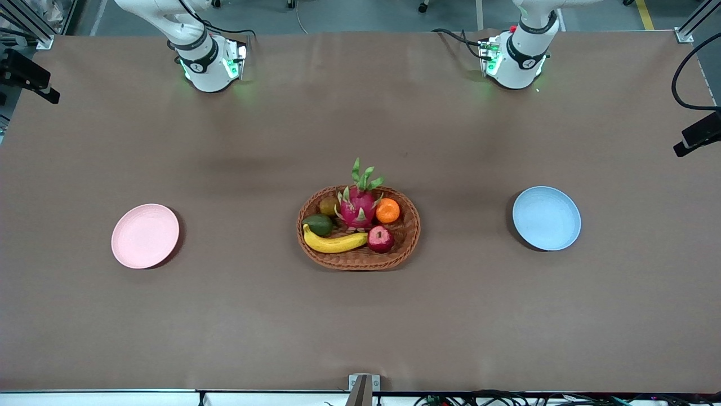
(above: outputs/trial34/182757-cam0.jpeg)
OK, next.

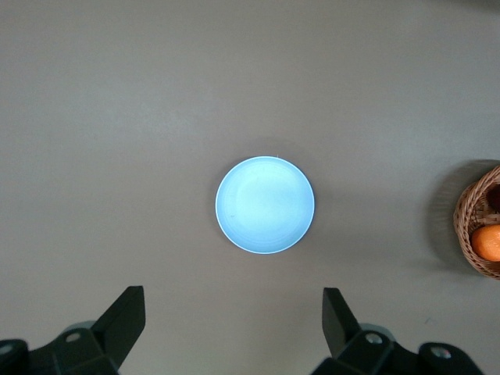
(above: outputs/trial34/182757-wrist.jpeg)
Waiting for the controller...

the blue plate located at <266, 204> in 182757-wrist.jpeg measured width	202mm
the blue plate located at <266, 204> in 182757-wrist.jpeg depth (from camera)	627mm
